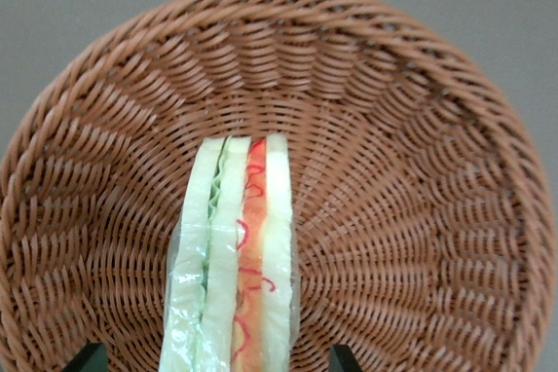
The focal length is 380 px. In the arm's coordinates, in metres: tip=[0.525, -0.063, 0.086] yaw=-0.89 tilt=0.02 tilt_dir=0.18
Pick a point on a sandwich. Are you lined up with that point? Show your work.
Sandwich: pixel (232, 302)
Where the gripper would land: (221, 349)
Offset right in the image ~ 0.005 m
Offset up in the image ~ 0.025 m
Image right, in the arm's axes = (cos(yaw), sin(yaw)) = (cos(-0.89), sin(-0.89)) = (0.629, -0.777)
Image up, in the arm's axes = (-sin(yaw), cos(yaw)) = (0.777, 0.629)
Move = offset right * image right + offset up * image up = 0.005 * (0.629, -0.777) + 0.025 * (0.777, 0.629) = (0.023, 0.012) m
New position = tip + move = (0.525, -0.063) + (0.023, 0.012) = (0.548, -0.051) m
Distance to move = sqrt(0.023**2 + 0.012**2) = 0.026 m
Lined up (within 0.02 m)? 0.026 >= 0.02, so no
